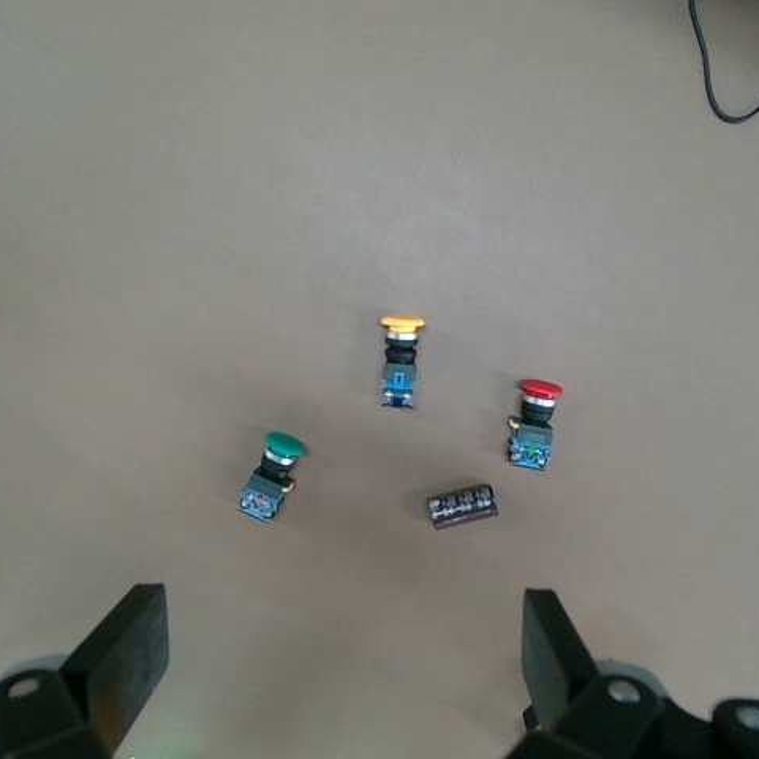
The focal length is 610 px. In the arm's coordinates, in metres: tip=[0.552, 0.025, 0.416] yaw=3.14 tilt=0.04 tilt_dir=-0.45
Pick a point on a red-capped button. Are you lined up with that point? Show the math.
Red-capped button: pixel (547, 391)
Where the gripper would land: (392, 406)
Gap right in the image ≈ 0.138 m
Gap up in the image ≈ 0.011 m
Image right, in the arm's axes = (cos(yaw), sin(yaw)) = (cos(3.14), sin(3.14)) = (-1.000, 0.002)
Image up, in the arm's axes = (-sin(yaw), cos(yaw)) = (-0.002, -1.000)
Move = gap right × image right + gap up × image up = 0.138 × (-1.000, 0.002) + 0.011 × (-0.002, -1.000) = (-0.138, -0.011) m
Target = tip + move = (0.552, 0.025) + (-0.138, -0.011) = (0.414, 0.014) m
Distance to move = √((-0.138)² + (-0.011)²) = 0.138 m
Lined up (within 0.02 m)? 0.138 ≥ 0.02, so no
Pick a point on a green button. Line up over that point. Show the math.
Green button: pixel (280, 443)
Where the gripper would land: (392, 406)
Gap right in the image ≈ -0.103 m
Gap up in the image ≈ -0.034 m
Image right, in the arm's axes = (cos(yaw), sin(yaw)) = (cos(3.14), sin(3.14)) = (-1.000, 0.002)
Image up, in the arm's axes = (-sin(yaw), cos(yaw)) = (-0.002, -1.000)
Move = gap right × image right + gap up × image up = -0.103 × (-1.000, 0.002) + (-0.034) × (-0.002, -1.000) = (0.103, 0.034) m
Target = tip + move = (0.552, 0.025) + (0.103, 0.034) = (0.655, 0.059) m
Distance to move = √(0.103² + 0.034²) = 0.108 m
Already lined up (within 0.02 m)? 0.108 ≥ 0.02, so no
